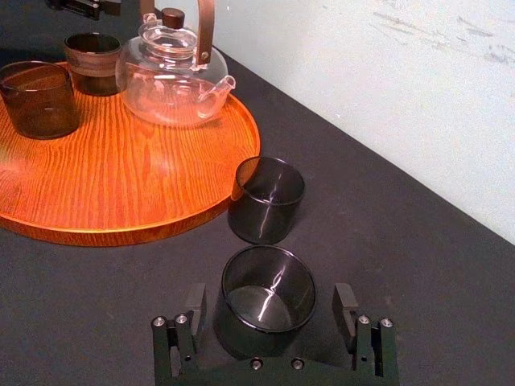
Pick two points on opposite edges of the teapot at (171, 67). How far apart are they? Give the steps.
Physical span ≈ 12.8 cm
Edge pixels: (159, 19), (187, 125)
Apparent span = √((187 − 159)² + (125 − 19)²) = 110 px
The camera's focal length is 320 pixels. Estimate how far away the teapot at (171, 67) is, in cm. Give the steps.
Depth = focal length × physical span / apparent span = 320 × 12.8 / 110 = 37.2 cm
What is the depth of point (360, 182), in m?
0.402
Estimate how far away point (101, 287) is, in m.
0.244
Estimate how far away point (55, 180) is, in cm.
30.5
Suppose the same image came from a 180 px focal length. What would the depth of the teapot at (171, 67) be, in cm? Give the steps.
Depth = focal length × physical span / apparent span = 180 × 12.8 / 110 = 20.9 cm
